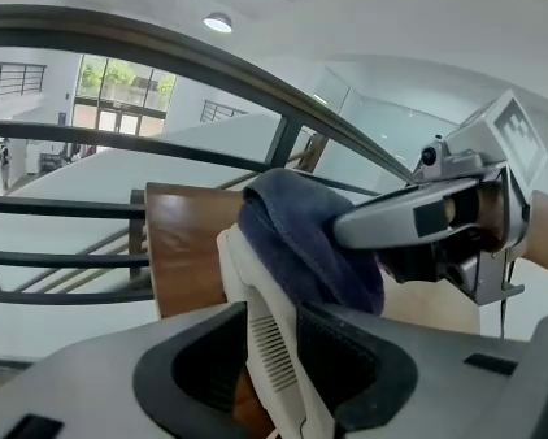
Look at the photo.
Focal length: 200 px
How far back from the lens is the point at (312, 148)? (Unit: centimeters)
Approx. 285.3 centimeters.

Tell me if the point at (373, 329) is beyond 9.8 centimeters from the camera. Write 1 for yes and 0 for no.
0

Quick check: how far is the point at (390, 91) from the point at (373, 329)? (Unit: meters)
Approx. 5.168 meters.

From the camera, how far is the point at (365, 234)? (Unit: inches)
Approx. 4.7 inches.

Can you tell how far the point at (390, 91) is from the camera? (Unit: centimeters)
Approx. 351.1 centimeters.

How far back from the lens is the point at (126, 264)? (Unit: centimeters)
Approx. 49.0 centimeters.

